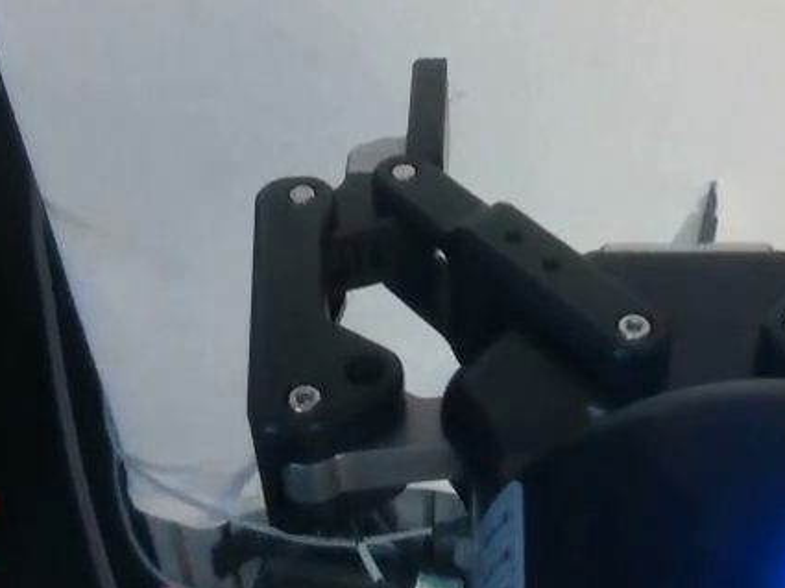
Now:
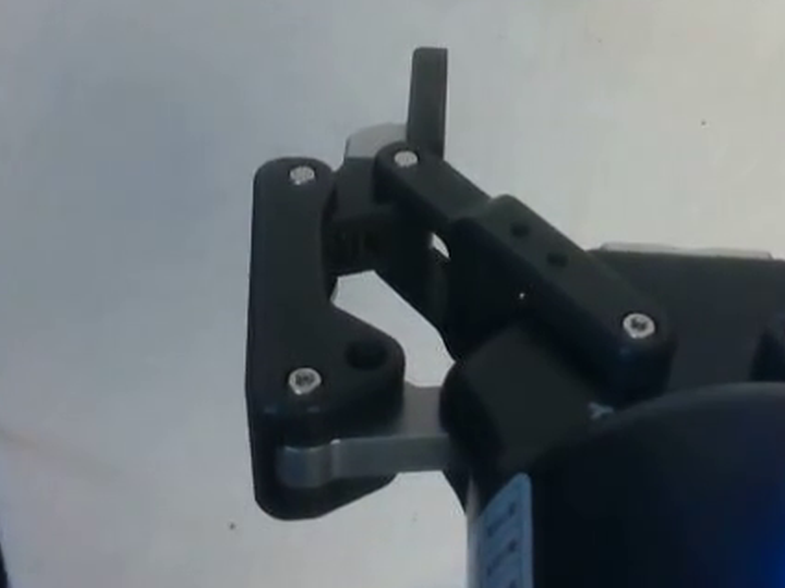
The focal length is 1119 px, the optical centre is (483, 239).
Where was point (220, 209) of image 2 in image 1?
[224, 45]
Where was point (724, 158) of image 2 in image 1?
out of view
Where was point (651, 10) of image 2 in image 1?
out of view
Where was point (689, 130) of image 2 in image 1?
out of view
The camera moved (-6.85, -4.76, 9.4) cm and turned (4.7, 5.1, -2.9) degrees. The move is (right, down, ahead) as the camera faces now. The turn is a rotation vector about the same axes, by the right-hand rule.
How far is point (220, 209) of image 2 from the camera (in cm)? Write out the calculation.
Same point in image 1: (224, 45)
Lens distortion: small
Without the rotation = (224, 45) rotated by (-4.7, -5.1, 2.9) degrees = (128, 119)
Parallax in x = 128 − 220 = -92 px
Pixels from centre = 128 − 483 = -355 px
Depth = (focal length × move right − pixels from centre × move ahead) / parallax = (1119 × (-6.85) − (-355) × 9.4) / (-92) = (-7665.15 − (-3337)) / (-92) = -4328.15 / (-92) = 47.0 cm
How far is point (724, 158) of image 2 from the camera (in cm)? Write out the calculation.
Same point in image 1: out of view, so can't triangulate
Depth by eye ≈ 46.1 cm
